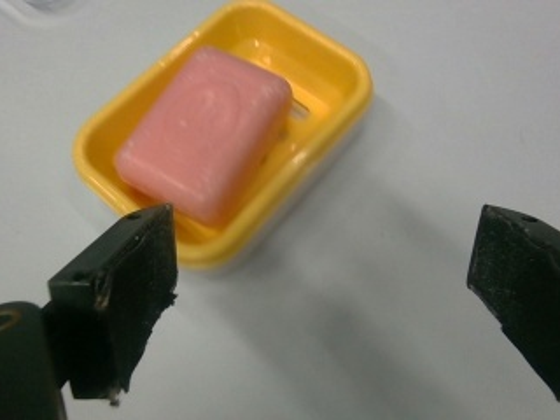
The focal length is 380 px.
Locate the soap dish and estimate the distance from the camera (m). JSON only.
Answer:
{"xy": [335, 114], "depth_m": 0.172}

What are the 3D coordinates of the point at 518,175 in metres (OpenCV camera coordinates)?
(0.126, -0.018, 0.197)

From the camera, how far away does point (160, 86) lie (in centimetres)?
18.8

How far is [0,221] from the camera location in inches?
7.76

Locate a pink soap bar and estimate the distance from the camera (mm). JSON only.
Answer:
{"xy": [207, 132], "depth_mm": 164}

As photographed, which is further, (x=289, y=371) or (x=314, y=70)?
(x=314, y=70)

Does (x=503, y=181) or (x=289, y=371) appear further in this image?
(x=503, y=181)

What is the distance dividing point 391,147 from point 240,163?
89mm

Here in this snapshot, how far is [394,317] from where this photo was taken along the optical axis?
0.17 meters

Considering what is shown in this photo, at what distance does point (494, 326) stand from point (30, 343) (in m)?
0.18

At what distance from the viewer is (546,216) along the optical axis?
7.45 inches

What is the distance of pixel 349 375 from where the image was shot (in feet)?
0.55

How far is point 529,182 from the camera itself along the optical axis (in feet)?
0.64

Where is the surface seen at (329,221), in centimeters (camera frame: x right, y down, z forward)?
(2.5, 0.6, 19.1)

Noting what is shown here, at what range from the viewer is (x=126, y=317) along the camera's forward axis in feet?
0.24

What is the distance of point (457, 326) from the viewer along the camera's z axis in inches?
6.76

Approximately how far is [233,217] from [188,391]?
0.08 meters

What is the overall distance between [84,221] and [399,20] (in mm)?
220
